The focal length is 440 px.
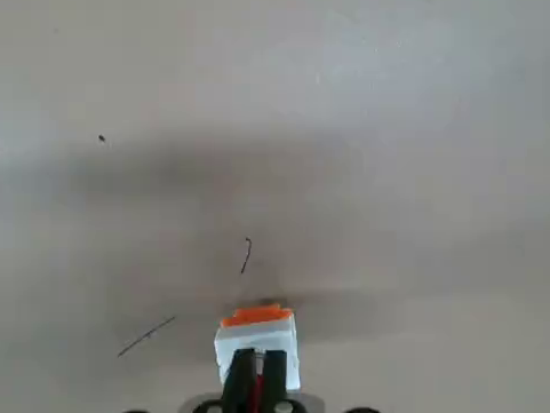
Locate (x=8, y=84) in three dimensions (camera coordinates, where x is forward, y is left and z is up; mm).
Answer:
(228, 135, 62)

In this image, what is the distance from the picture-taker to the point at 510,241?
23.7cm

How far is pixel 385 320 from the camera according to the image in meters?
0.248

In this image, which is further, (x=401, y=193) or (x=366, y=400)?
(x=366, y=400)

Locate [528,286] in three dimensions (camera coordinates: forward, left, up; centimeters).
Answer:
(24.2, -14.3, -4.5)

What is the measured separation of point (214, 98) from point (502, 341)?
210 mm

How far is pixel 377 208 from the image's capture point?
0.236m

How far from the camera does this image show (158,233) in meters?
0.242

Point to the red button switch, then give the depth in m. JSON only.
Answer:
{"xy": [256, 339], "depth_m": 0.202}

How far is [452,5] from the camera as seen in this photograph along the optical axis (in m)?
0.215

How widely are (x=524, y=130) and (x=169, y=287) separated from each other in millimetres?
208

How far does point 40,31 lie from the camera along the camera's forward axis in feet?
0.731

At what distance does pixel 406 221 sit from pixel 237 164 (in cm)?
9.6

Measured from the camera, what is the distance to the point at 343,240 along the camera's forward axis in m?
0.240

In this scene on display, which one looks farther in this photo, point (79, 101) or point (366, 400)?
point (366, 400)

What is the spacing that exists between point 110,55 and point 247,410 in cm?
18.2

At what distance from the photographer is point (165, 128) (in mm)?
230
